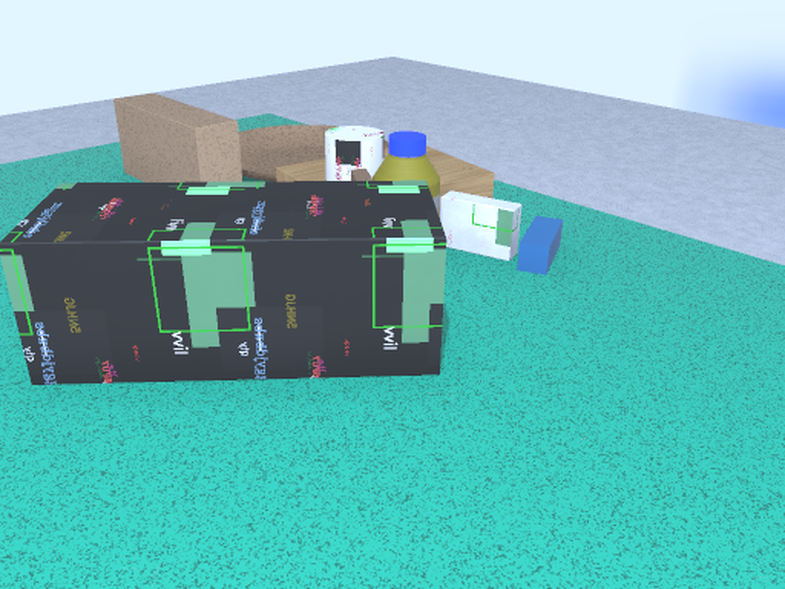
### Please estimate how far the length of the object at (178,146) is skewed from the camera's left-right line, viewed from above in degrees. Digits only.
46

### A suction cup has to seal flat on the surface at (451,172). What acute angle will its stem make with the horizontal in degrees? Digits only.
89

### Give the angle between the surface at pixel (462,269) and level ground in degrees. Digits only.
0

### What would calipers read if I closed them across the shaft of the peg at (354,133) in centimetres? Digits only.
5.2

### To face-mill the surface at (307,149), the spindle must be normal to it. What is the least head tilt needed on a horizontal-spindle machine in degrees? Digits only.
88

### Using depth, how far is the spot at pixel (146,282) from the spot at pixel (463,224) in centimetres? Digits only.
30.3

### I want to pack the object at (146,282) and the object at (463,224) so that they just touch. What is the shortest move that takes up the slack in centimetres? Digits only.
10.2

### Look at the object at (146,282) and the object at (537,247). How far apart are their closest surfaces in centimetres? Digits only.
9.9

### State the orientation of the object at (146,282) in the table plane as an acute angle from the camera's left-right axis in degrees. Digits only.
4

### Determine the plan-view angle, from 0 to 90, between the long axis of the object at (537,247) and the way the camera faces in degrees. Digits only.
20

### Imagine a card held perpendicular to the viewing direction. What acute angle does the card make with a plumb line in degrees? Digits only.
27

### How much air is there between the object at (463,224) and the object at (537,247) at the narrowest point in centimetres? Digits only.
0.7

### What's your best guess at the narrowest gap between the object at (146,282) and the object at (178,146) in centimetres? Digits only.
19.8

